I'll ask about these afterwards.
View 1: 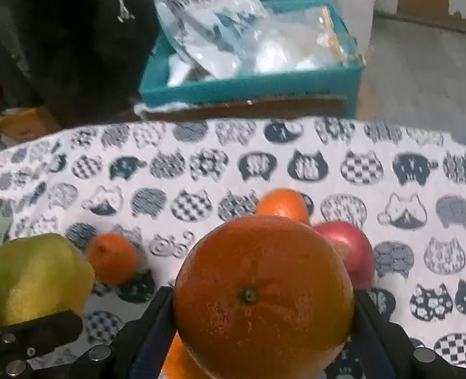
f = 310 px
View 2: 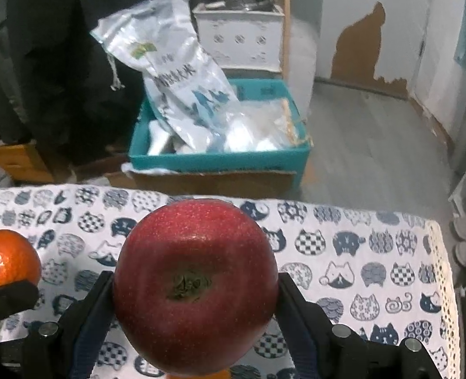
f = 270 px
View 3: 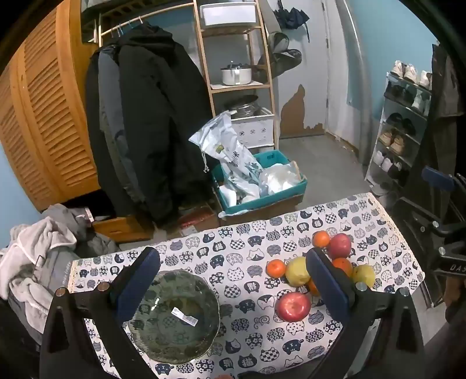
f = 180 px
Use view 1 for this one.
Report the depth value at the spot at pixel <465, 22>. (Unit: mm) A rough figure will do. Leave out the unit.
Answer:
1080
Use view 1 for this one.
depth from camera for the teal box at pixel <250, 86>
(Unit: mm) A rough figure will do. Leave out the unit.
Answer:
442
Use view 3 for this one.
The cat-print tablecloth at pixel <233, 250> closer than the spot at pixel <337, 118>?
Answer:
yes
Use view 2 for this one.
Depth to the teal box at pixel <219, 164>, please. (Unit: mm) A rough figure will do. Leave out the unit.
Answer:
505
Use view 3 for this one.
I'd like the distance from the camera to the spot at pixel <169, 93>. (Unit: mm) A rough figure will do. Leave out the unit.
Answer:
523
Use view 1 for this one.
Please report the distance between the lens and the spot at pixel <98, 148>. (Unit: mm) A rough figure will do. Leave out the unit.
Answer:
358
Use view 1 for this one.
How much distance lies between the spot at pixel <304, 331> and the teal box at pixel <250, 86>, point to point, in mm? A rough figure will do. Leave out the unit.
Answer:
409
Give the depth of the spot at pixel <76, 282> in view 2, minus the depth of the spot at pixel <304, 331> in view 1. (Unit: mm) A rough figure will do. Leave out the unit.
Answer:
208
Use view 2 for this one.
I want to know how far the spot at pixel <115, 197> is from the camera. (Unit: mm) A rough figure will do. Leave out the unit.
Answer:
376
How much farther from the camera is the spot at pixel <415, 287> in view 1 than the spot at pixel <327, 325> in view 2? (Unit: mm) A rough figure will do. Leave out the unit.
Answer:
140
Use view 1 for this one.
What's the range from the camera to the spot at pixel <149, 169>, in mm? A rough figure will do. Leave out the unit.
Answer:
333
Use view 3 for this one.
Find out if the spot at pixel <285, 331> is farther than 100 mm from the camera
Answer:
yes
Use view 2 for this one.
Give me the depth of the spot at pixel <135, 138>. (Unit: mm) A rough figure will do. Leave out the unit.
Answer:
518
